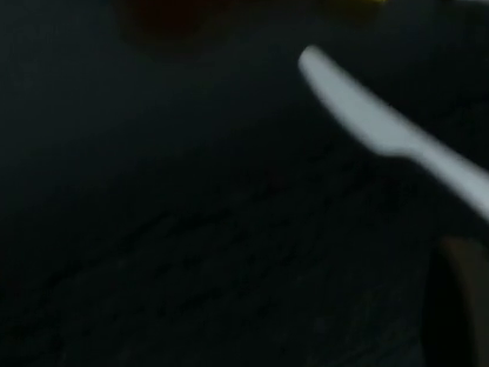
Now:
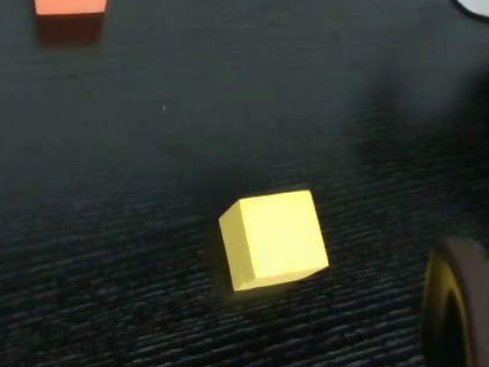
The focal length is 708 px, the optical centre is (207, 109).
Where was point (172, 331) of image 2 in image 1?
out of view
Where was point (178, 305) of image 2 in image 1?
out of view
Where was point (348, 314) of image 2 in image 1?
out of view
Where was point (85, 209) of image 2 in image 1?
out of view
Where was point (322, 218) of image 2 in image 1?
out of view
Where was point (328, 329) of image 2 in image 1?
out of view
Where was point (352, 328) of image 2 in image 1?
out of view
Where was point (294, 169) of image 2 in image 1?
out of view
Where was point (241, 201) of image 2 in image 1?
out of view
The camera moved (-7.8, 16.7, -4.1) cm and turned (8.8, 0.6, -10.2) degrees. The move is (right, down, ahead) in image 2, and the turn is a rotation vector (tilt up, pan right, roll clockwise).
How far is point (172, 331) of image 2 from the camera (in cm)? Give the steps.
In image 1: out of view, so can't triangulate
Estimated depth ≈ 32.7 cm
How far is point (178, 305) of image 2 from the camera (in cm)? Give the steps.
In image 1: out of view, so can't triangulate
Estimated depth ≈ 33.2 cm
